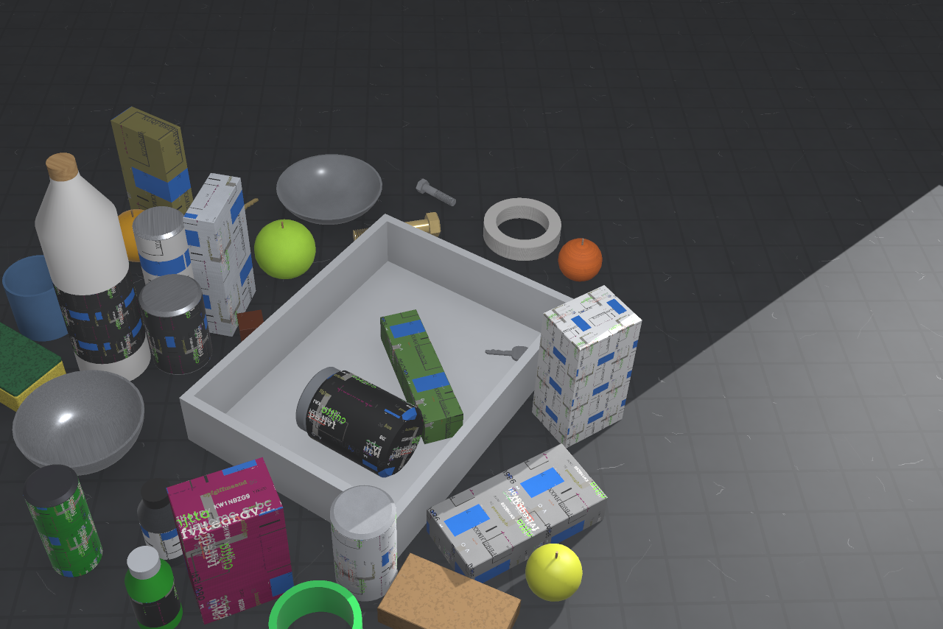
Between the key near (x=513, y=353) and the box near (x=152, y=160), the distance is 0.54 m.
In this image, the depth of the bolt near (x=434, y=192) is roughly 1.66 m.
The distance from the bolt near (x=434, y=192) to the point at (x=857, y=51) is 0.87 m.
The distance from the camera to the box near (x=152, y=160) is 1.49 m.
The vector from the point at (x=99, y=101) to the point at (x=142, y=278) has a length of 0.44 m.
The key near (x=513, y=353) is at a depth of 1.44 m.
